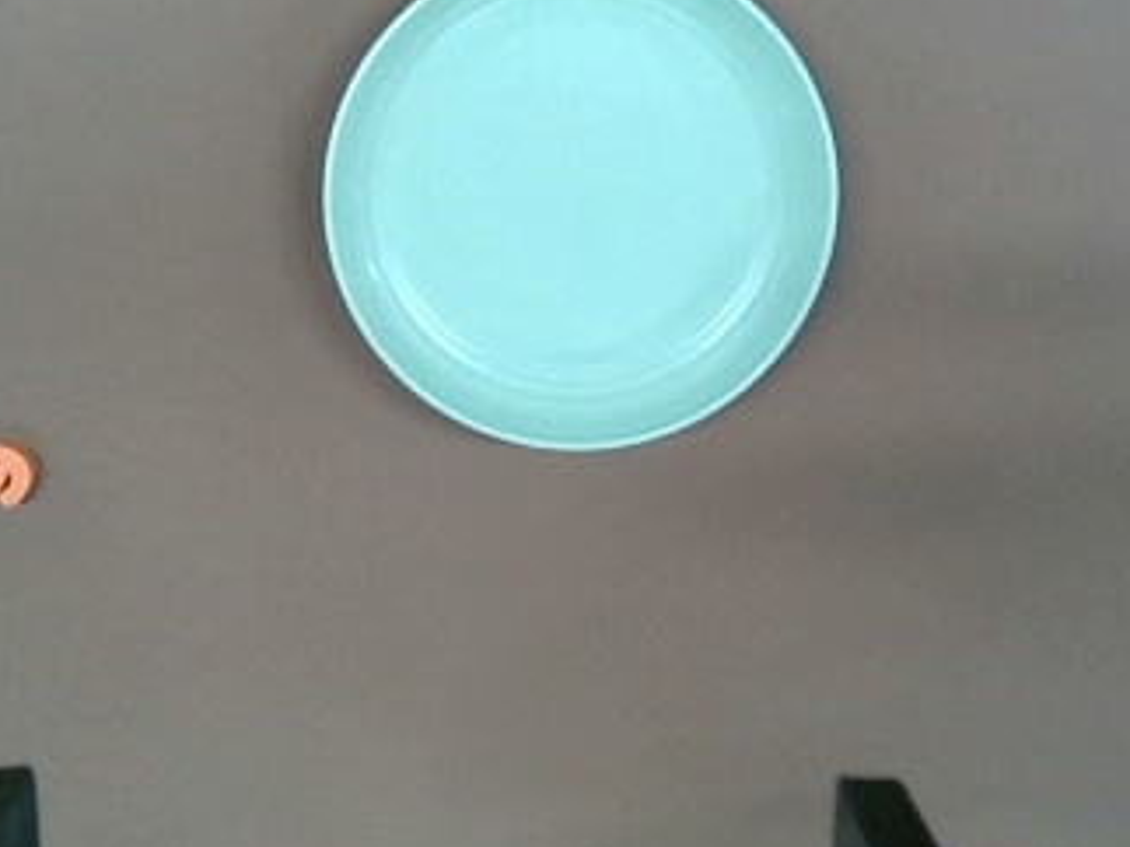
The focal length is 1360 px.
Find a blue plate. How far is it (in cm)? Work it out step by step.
Position in the image: (578, 152)
Endpoints: (327, 196), (837, 196)
Span in pixels = 837 - 327 = 510 px
Physical span ≈ 19.7 cm
Distance from the camera = focal length · physical span / span in pixels = 1360 · 19.7 / 510 = 52.5 cm
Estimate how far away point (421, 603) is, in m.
0.586
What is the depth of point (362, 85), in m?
0.507
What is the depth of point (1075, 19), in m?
0.536
